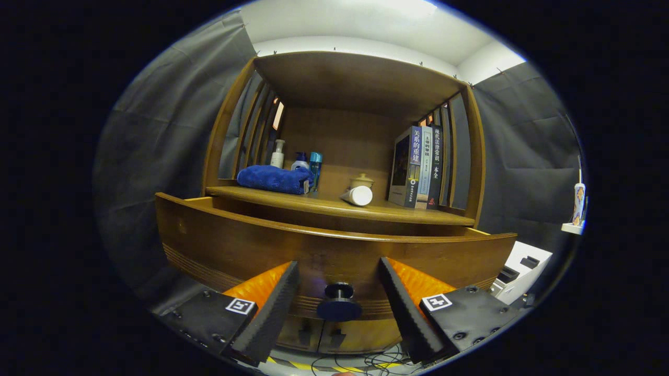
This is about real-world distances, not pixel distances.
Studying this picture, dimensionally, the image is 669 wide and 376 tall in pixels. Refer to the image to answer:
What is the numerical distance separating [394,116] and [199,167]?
931mm

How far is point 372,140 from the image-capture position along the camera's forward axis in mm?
615

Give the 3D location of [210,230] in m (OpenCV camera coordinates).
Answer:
(-0.141, 0.045, 0.145)

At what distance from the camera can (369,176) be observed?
63.0cm

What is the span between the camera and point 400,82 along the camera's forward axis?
35.1 centimetres

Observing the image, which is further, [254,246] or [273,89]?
[273,89]

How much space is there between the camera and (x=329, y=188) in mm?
639

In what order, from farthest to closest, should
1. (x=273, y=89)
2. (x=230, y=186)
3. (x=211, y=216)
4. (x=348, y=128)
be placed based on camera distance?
(x=348, y=128) → (x=273, y=89) → (x=230, y=186) → (x=211, y=216)

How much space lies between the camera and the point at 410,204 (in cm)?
40.5

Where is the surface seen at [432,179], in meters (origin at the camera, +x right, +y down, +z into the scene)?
(0.246, -0.045, 0.402)

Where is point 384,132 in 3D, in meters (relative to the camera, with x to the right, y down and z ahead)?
(0.179, -0.276, 0.609)

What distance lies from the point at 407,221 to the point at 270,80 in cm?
57.0

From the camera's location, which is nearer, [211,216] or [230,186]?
[211,216]

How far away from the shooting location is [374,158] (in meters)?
0.622

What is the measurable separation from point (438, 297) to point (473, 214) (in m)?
0.304

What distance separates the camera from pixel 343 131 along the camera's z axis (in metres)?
0.616

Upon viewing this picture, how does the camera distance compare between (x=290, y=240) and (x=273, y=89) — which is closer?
(x=290, y=240)

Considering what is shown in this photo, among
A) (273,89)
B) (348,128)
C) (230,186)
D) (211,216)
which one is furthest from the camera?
(348,128)

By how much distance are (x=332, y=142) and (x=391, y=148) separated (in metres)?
0.230

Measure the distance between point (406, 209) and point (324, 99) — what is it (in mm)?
504

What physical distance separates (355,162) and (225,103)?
489 millimetres

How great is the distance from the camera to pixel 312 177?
0.519 metres

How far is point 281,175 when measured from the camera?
371 millimetres
